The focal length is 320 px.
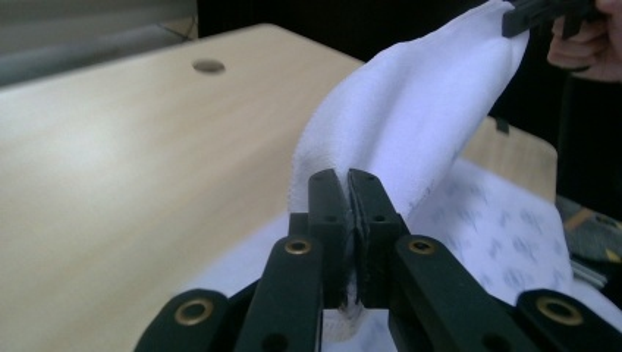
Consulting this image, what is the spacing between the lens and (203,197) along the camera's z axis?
1.015 feet

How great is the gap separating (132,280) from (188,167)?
130 mm

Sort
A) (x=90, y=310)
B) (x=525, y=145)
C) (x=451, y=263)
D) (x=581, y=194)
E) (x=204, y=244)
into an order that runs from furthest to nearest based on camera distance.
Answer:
(x=581, y=194)
(x=525, y=145)
(x=204, y=244)
(x=90, y=310)
(x=451, y=263)

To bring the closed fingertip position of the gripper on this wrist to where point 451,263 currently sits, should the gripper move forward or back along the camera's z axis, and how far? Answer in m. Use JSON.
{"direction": "back", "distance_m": 0.049}

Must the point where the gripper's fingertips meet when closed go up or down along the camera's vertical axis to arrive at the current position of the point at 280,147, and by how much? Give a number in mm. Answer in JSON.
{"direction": "up", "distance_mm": 42}

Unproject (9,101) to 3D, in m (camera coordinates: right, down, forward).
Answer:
(-0.343, -0.085, 0.360)

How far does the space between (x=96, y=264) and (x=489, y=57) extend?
34.7 cm

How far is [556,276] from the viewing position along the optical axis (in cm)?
31.1

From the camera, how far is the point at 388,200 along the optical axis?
0.088 meters

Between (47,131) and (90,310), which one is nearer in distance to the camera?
(90,310)

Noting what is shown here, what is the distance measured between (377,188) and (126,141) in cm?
33.6

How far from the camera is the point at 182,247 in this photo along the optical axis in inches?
10.48

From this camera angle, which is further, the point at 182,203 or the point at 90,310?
the point at 182,203

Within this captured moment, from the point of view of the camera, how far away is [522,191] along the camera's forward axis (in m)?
0.406

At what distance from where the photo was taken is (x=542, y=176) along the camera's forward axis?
1.442 ft

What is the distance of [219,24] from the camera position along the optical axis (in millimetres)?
1374

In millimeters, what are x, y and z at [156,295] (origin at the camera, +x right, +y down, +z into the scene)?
(-114, 88, 233)

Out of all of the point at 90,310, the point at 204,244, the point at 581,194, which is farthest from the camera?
the point at 581,194

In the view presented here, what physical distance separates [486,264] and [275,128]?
283 mm

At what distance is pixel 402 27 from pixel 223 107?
899mm

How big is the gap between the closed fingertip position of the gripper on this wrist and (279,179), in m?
0.238

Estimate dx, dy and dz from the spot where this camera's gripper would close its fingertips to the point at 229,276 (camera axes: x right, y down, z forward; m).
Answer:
(-0.075, 0.073, 0.142)

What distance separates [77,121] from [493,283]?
0.467 meters

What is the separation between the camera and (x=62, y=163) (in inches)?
12.08

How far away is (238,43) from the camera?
0.590 meters

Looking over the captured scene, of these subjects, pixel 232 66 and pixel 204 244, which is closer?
pixel 204 244

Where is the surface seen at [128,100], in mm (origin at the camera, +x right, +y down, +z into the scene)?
(-232, -96, 401)
